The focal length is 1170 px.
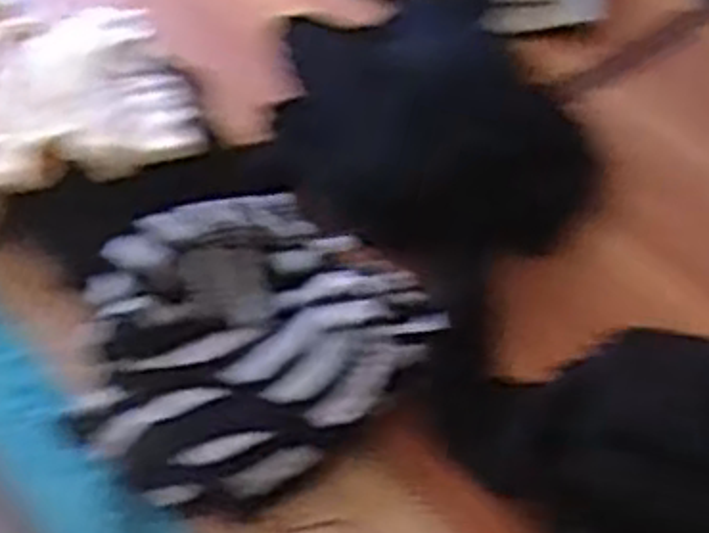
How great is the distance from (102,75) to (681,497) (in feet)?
1.604

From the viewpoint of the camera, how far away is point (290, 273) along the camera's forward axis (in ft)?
2.554

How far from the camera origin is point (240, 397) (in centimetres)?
72.1

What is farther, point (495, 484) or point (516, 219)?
point (516, 219)

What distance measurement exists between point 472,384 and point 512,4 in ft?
1.406

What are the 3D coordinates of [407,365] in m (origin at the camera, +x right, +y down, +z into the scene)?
(0.034, 0.063, 0.745)

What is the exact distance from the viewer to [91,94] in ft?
2.712

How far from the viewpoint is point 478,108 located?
0.945 m

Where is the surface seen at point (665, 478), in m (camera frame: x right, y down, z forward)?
(0.187, 0.127, 0.689)

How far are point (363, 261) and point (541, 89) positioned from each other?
0.291 meters

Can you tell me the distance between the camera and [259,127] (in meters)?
0.933

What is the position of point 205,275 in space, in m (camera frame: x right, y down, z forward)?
(-0.096, 0.006, 0.765)

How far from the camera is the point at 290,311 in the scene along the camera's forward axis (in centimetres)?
75.7

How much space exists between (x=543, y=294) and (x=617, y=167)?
0.168 metres

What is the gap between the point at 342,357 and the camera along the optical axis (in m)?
0.734

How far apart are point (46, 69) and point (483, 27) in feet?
1.214

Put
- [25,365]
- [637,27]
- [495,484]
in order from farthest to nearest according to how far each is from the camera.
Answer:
[637,27] → [25,365] → [495,484]

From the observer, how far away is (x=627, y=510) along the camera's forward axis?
0.684m

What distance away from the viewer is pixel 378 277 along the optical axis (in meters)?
0.783

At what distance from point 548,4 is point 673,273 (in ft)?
0.981

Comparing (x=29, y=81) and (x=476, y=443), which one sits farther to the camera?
(x=29, y=81)

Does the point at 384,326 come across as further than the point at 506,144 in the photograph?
No

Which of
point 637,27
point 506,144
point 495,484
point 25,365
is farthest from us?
point 637,27
